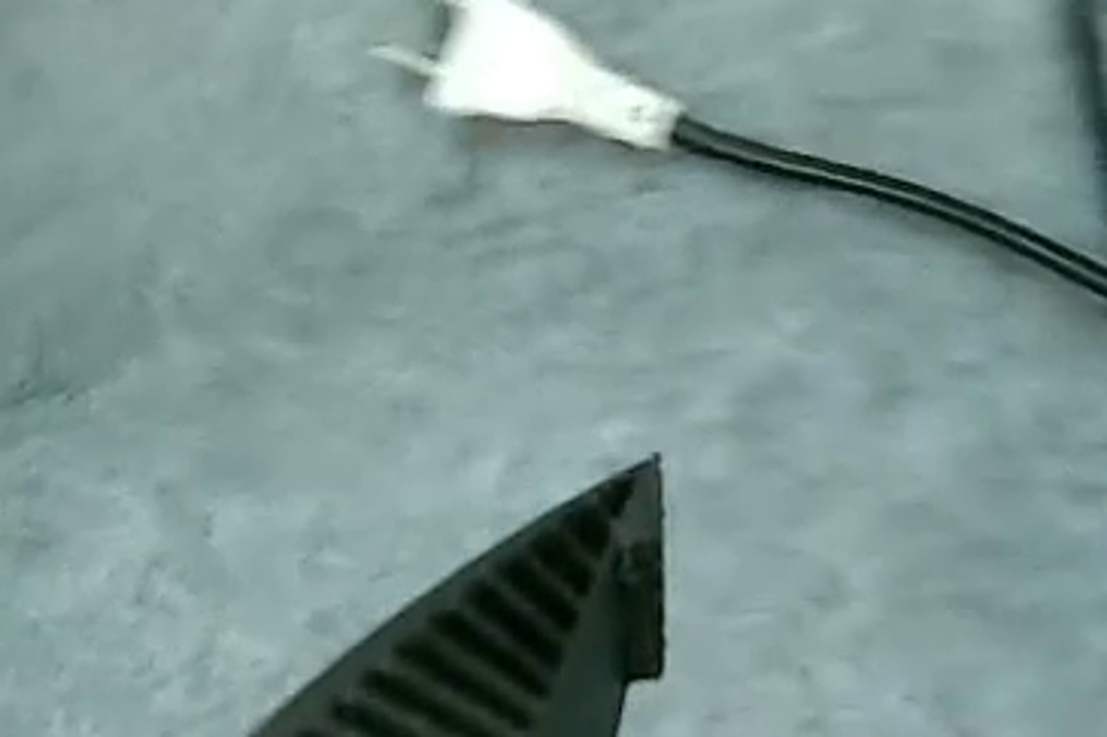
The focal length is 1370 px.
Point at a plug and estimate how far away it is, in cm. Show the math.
Pixel: (504, 62)
Opposite edges: (519, 120), (538, 10)
Apparent size = sqrt((538 - 519)^2 + (120 - 10)^2) = 112 px
True size: about 1.9 cm
Depth = focal length * true size / apparent size = 1370 * 1.9 / 112 = 23.2 cm
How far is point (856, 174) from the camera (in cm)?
23.6
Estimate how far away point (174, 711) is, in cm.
26.2
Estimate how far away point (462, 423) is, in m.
0.25
